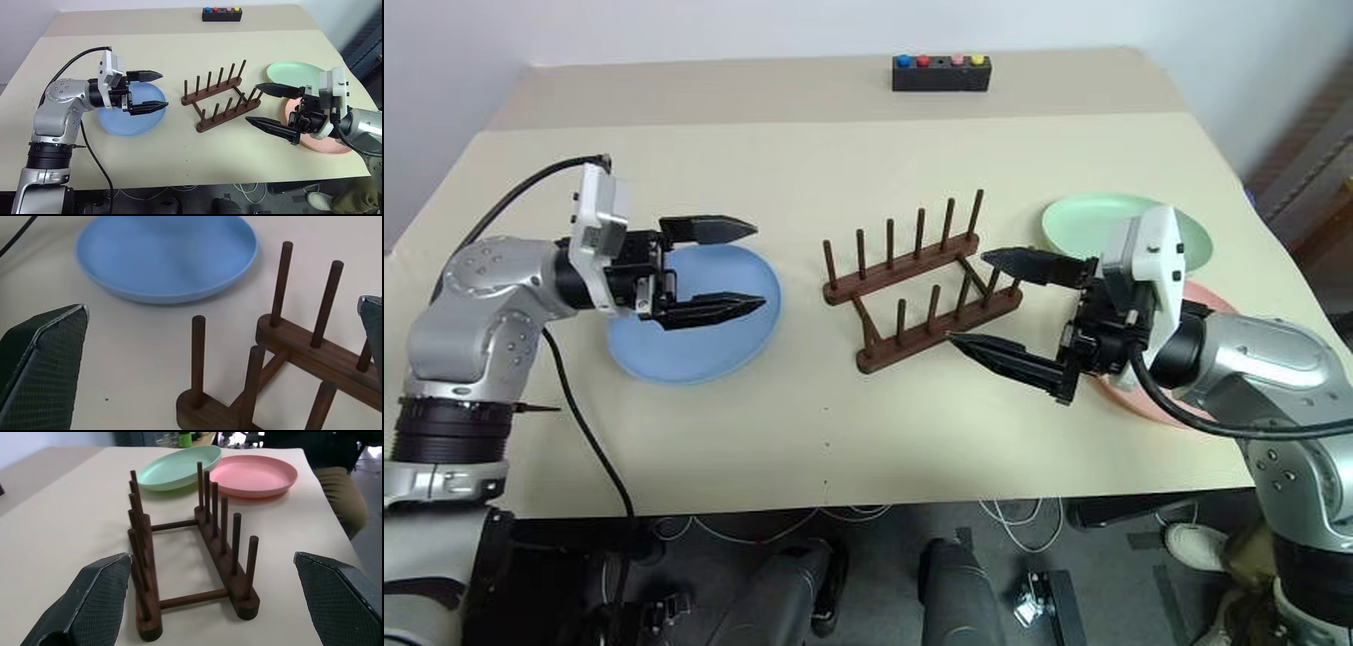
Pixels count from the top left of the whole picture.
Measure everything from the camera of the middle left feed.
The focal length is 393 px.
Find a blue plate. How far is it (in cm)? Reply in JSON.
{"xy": [165, 250], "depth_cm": 42.7}
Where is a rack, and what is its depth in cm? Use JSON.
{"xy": [305, 397], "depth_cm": 28.0}
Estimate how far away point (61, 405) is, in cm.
8.1
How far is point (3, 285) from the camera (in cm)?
38.2
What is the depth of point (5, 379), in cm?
6.4
